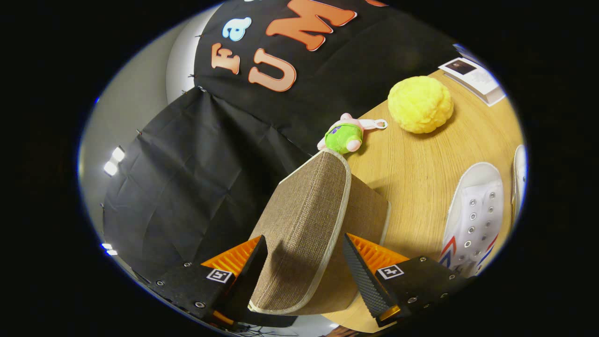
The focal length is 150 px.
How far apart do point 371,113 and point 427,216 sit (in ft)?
1.72

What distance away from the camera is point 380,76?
0.46 metres

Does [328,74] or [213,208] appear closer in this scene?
[328,74]

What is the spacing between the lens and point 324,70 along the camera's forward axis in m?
0.56

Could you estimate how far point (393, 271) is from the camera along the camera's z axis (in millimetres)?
62

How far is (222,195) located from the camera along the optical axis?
2.723 ft

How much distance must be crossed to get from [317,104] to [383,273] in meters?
0.88

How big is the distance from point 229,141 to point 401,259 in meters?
1.09

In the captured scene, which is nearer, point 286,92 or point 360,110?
point 360,110

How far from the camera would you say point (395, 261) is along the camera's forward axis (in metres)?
0.08

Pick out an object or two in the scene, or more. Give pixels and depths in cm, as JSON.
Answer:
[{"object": "wooden table", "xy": [416, 173], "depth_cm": 24.3}, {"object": "storage box", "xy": [323, 220], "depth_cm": 14.6}]

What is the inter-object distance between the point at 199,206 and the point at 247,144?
1.887 ft

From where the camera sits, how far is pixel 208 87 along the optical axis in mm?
910

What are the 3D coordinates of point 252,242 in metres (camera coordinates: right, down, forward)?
(-0.047, 0.072, 0.123)

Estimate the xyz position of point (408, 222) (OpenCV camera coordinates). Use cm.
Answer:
(17.5, 9.2, 20.2)

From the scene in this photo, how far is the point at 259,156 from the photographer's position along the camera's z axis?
1.00 meters

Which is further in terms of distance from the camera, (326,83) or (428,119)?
(326,83)

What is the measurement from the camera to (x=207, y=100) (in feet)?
3.17
